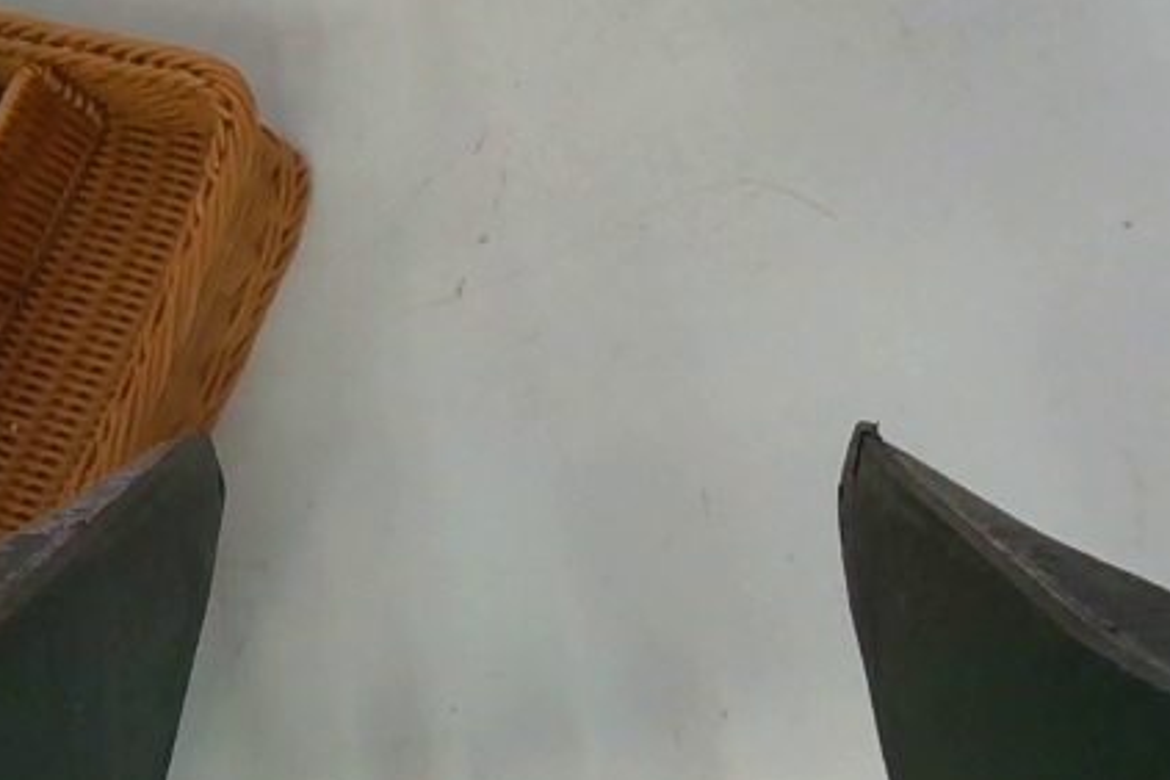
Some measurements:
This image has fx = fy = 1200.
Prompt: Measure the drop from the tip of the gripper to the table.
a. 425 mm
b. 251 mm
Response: b

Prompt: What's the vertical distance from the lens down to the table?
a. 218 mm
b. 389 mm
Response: b

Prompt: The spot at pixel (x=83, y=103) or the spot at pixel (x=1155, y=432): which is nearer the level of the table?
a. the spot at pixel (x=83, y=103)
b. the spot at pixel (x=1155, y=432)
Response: b

